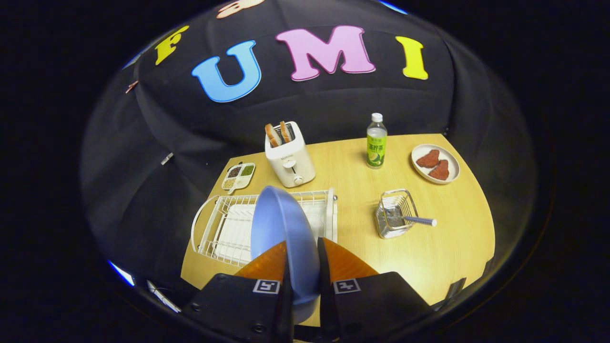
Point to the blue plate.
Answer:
(281, 228)

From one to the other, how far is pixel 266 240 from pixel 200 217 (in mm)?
518

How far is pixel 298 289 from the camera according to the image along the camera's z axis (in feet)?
0.232

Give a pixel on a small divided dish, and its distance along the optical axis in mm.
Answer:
(238, 176), 630 mm

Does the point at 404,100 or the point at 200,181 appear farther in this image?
the point at 200,181

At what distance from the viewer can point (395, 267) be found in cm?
26.6

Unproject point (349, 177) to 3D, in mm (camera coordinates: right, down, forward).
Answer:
(134, -1, 511)

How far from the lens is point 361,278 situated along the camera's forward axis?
0.066 m

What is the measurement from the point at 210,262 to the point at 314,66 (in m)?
0.892

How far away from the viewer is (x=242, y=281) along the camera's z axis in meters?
0.062

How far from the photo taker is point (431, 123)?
2.030ft

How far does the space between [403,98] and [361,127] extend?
0.277 meters

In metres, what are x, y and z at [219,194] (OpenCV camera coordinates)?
(-0.390, 0.082, 0.600)

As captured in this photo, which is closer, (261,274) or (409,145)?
(261,274)

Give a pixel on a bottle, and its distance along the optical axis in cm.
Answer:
[375, 142], 42.0 cm

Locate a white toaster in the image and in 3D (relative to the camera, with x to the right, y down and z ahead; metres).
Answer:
[289, 159], at (-0.057, -0.058, 0.438)

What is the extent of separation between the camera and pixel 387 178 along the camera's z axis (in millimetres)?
463

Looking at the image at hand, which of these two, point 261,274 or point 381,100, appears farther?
point 381,100

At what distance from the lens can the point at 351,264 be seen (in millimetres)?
89

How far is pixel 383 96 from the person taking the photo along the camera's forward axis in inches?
21.18

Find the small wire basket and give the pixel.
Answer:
(394, 213)

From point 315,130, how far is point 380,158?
354 mm

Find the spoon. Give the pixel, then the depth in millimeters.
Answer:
(414,220), 262 millimeters
